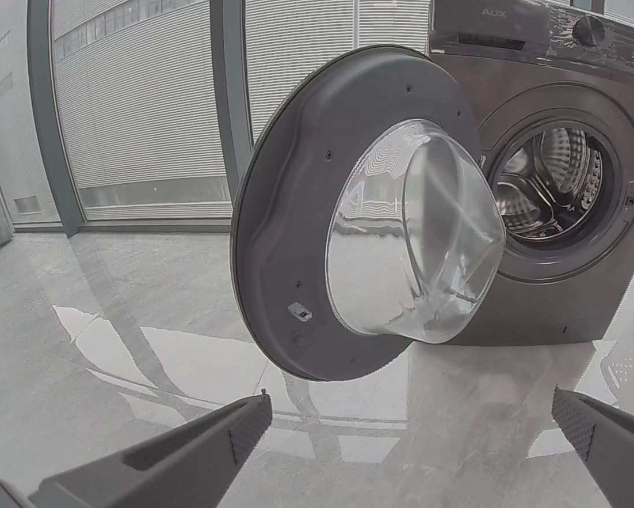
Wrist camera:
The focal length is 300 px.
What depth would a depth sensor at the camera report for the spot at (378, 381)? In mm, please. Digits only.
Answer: 715
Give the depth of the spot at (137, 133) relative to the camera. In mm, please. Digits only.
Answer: 1536
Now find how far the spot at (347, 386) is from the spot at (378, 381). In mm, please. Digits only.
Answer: 79
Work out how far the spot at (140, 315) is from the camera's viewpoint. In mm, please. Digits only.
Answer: 1076
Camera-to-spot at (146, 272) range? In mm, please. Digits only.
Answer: 1354
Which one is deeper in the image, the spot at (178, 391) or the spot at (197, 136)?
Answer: spot at (197, 136)
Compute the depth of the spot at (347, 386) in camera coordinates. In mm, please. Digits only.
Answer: 719
